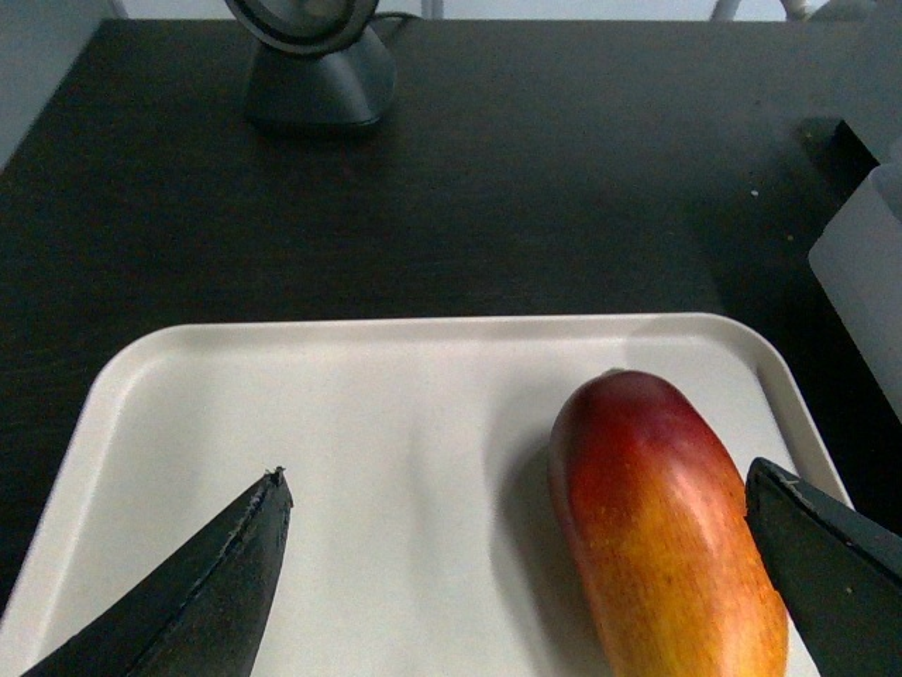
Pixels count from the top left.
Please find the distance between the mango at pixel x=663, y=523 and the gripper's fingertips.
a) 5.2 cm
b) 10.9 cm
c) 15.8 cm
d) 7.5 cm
d
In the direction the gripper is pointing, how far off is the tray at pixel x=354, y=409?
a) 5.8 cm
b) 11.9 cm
b
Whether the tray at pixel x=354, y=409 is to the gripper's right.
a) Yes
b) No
b
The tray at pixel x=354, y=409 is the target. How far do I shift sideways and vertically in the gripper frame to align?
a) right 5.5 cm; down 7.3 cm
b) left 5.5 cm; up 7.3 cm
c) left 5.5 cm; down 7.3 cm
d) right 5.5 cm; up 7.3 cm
c
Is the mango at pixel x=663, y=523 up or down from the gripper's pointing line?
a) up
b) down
b
